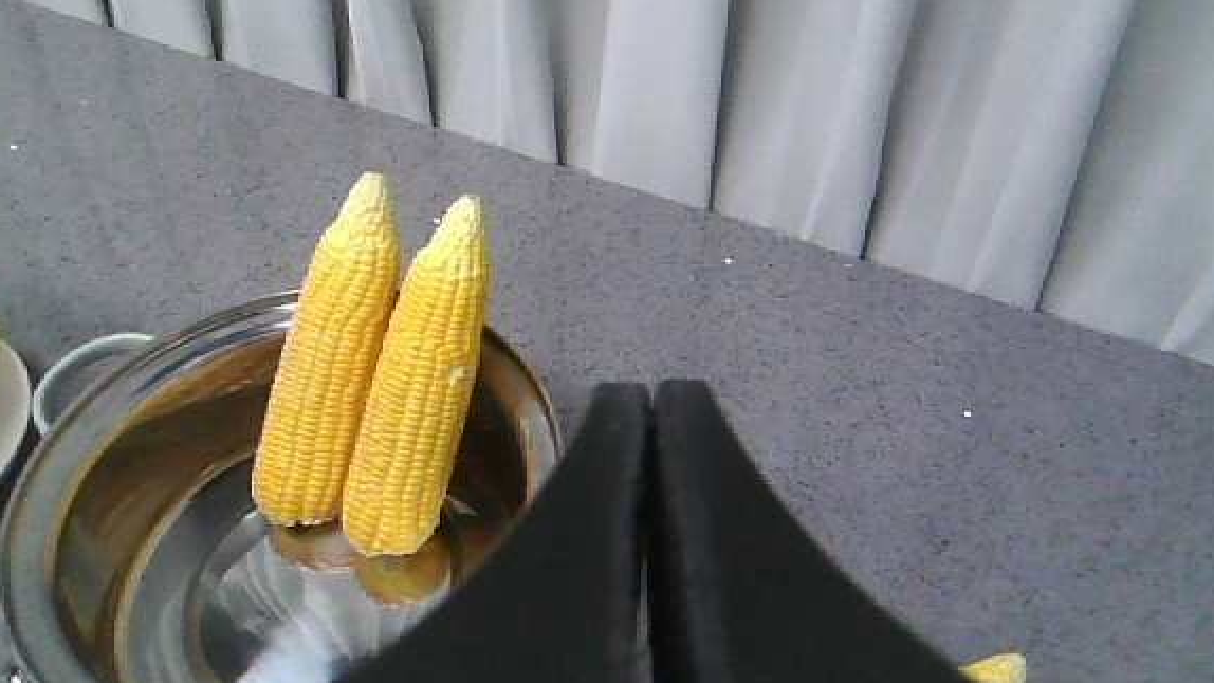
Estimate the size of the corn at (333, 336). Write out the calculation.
True span ≈ 17.6 cm
Edge pixels: (286, 523), (376, 173)
Span in the image = √((376 - 286)² + (523 - 173)²) = 361 px
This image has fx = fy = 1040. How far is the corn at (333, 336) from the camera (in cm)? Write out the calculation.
Distance = focal length · true span / span in the image = 1040 · 17.6 / 361 = 50.7 cm
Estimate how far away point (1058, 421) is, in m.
0.687
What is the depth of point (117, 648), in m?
0.440
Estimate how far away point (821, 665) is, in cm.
6.5
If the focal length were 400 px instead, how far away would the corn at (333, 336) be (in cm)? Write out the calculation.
Distance = focal length · true span / span in the image = 400 · 17.6 / 361 = 19.5 cm
